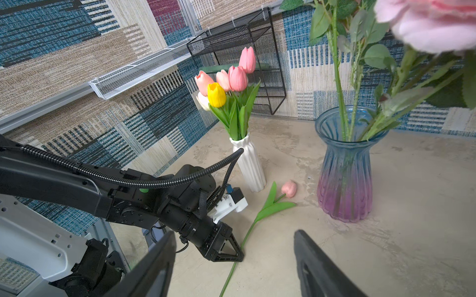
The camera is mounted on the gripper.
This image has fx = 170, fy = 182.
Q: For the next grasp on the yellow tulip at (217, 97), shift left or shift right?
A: Left, that's it.
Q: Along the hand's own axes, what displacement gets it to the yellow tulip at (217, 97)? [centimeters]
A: Go 3.6 centimeters left, 2.6 centimeters up and 25.3 centimeters forward.
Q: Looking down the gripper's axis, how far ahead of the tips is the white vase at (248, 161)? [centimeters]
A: 31.6 centimeters along the approach axis.
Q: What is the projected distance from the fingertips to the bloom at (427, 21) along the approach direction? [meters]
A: The bloom at (427, 21): 0.040 meters.
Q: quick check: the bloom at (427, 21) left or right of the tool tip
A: Right, I think.
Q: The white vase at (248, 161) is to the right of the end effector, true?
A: yes
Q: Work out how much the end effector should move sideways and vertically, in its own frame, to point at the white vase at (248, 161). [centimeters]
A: To line the gripper up with the white vase at (248, 161) in its own frame, it should move 3.2 centimeters right and 14.0 centimeters down.
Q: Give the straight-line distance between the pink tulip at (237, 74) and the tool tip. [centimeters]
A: Looks like 28.3 centimeters.
